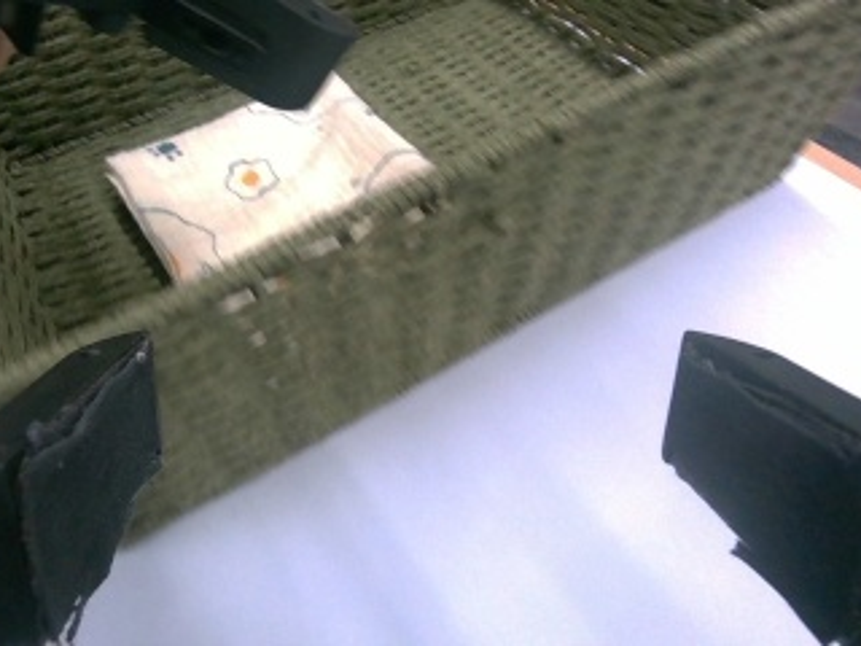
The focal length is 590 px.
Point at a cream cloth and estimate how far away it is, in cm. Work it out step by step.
Position in the image: (243, 178)
Edges: (140, 224), (374, 114)
Apparent size = sqrt((374 - 140)^2 + (224 - 114)^2) = 259 px
Real size: about 13.4 cm
Depth = focal length * real size / apparent size = 590 * 13.4 / 259 = 30.5 cm
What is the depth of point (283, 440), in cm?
22.5
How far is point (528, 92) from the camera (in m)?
0.366
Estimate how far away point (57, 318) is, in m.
0.283
